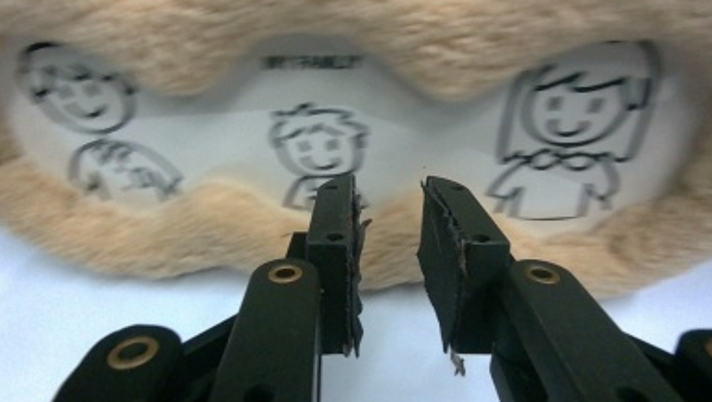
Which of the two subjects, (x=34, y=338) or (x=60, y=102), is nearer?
(x=60, y=102)

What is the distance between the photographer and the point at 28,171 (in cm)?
16.2

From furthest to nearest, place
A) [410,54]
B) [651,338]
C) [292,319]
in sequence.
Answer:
[651,338] > [410,54] > [292,319]

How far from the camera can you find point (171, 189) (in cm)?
16.6

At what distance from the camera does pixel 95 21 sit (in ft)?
0.36

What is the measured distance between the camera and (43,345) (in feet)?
0.54

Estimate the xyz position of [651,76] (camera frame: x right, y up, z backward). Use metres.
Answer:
(0.088, 0.037, -0.119)

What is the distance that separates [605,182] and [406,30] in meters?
0.09

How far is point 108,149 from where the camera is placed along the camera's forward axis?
157 mm

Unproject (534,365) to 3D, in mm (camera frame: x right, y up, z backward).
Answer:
(27, -25, -61)

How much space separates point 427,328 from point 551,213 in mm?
66

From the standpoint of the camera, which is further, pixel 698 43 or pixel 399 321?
pixel 399 321

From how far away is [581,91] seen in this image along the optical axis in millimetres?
124

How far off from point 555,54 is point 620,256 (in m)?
0.08

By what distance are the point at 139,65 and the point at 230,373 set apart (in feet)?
0.32

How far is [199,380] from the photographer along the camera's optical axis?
6.5 centimetres

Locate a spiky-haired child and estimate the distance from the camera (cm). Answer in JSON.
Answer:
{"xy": [317, 147], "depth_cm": 14.7}

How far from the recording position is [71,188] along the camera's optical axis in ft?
0.56
